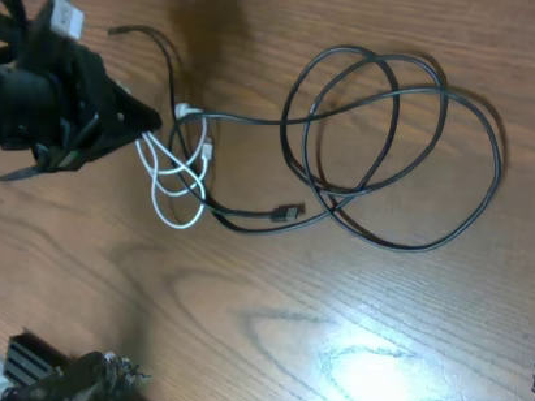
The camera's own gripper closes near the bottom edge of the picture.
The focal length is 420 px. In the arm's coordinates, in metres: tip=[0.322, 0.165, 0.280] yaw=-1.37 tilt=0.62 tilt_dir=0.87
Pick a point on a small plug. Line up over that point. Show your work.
Small plug: at (287, 214)
Going straight down, the gripper lands at: (455, 289)
Offset right in the picture ≈ -0.160 m
Offset up in the picture ≈ 0.068 m
Picture right, in the arm's axes = (cos(yaw), sin(yaw)) = (cos(-1.37), sin(-1.37)) = (0.199, -0.980)
Picture up, in the arm's axes = (-sin(yaw), cos(yaw)) = (0.980, 0.199)
Move = offset right × picture right + offset up × picture up = -0.160 × (0.199, -0.980) + 0.068 × (0.980, 0.199) = (0.035, 0.170) m
New position = tip + move = (0.322, 0.165) + (0.035, 0.170) = (0.357, 0.335) m
Length of the move = √(0.035² + 0.170²) = 0.174 m
Lined up already (within 0.02 m)? 0.174 ≥ 0.02, so no
